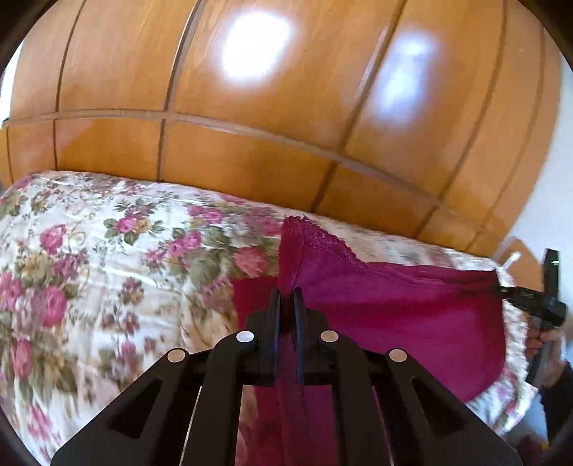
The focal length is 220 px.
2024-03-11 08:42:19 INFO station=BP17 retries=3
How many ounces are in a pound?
There are 16 ounces in one pound.
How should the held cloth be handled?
Grip the edges gently, keeping it untwisted.
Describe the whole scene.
Dark grippers hold up a piece of crimson fabric, with one gripper in front and another at the right. Beneath it is a pale surface covered in a pink floral pattern. Shiny brown wooden panels stand behind, reflecting bright light.
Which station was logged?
BP17
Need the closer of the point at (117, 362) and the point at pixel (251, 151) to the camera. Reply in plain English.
the point at (117, 362)
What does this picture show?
A crimson cloth is being held by grippers above a floral-patterned surface in front of glossy brown panels.
